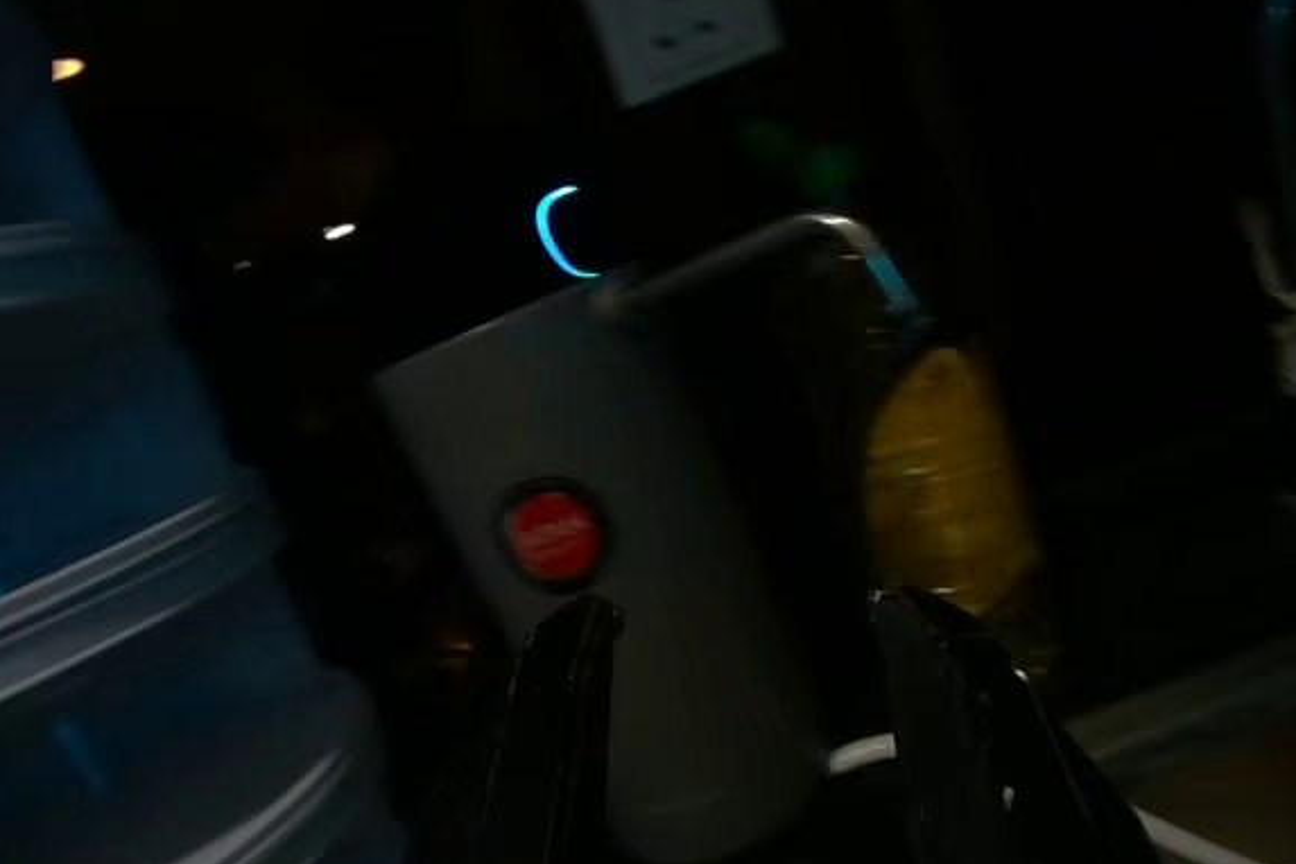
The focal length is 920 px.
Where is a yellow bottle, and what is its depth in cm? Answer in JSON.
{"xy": [946, 485], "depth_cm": 43.1}
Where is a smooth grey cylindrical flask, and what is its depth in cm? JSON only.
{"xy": [695, 632], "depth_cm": 36.5}
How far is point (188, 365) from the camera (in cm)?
40.0
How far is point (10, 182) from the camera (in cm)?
37.7
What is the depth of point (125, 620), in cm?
27.8
